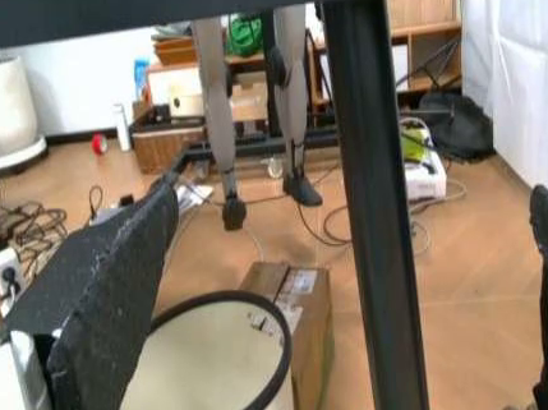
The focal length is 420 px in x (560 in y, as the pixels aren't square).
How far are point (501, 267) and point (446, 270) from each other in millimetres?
168

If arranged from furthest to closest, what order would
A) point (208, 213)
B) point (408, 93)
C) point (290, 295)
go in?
point (408, 93) → point (208, 213) → point (290, 295)

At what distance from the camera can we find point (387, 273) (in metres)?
0.32

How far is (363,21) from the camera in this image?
0.856 ft

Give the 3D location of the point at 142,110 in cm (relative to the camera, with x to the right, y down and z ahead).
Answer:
(-78.3, -42.8, 254.7)

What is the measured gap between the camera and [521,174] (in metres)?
1.46

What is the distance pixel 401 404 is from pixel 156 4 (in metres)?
0.29

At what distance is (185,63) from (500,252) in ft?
5.95

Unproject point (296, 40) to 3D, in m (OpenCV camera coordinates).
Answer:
(0.070, -0.363, 1.202)

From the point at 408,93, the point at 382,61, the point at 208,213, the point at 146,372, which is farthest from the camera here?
the point at 408,93

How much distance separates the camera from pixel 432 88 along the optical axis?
2.22 m

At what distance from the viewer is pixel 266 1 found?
208 millimetres

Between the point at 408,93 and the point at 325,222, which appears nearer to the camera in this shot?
the point at 325,222

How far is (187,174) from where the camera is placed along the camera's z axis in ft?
7.05

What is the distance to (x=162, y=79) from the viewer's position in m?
2.42

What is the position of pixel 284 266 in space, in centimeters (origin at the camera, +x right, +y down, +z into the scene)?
(2.9, 11.8, 107.5)

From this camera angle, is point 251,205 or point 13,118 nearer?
point 251,205

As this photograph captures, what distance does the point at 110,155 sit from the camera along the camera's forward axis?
105.05 inches

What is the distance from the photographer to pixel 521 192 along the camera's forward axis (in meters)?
1.55

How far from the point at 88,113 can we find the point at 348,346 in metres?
2.44

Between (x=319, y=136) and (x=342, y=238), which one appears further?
(x=319, y=136)

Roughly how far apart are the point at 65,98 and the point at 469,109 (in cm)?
257.1

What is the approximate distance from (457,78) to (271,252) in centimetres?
141.2
